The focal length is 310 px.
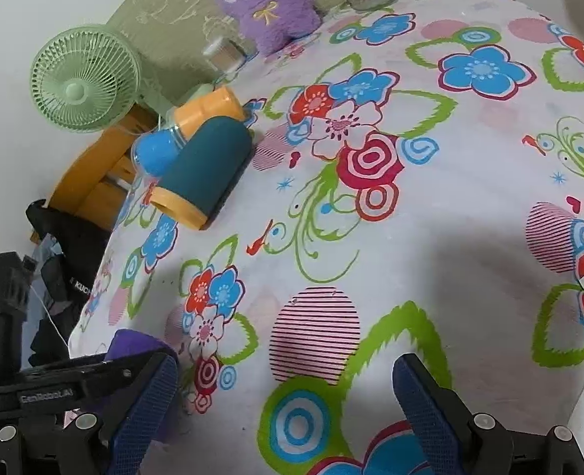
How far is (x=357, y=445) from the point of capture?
0.116 m

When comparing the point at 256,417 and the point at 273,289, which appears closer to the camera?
the point at 256,417

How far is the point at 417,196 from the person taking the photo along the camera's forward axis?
0.167m

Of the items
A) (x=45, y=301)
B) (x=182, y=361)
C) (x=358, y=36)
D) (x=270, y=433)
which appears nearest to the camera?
(x=270, y=433)

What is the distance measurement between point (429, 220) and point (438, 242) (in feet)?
0.049

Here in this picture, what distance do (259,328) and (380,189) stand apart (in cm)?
11.5

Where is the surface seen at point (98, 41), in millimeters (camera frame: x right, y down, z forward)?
(-295, -320, 341)

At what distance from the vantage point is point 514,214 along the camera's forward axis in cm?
12.6

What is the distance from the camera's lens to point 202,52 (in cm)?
51.6

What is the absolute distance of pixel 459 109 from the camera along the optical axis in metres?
0.178

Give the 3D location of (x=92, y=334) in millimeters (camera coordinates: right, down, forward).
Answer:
(-284, 130, 356)

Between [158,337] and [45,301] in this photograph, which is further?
[45,301]

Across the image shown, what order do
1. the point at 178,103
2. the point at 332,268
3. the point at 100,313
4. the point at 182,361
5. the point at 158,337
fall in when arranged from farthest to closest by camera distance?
the point at 178,103 → the point at 100,313 → the point at 158,337 → the point at 182,361 → the point at 332,268

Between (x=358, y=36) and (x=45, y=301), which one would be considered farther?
(x=45, y=301)

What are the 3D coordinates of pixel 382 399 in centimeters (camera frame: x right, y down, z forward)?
(4.2, 7.2, 12.2)

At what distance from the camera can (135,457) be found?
0.213 ft

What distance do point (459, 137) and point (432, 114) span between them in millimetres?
32

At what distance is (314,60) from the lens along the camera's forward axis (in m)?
0.352

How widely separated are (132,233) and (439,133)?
0.416 meters

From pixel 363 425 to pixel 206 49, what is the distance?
637 millimetres

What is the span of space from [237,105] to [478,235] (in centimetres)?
30.3

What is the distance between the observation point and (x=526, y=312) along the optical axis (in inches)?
4.02

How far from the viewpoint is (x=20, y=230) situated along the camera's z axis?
101.0 cm
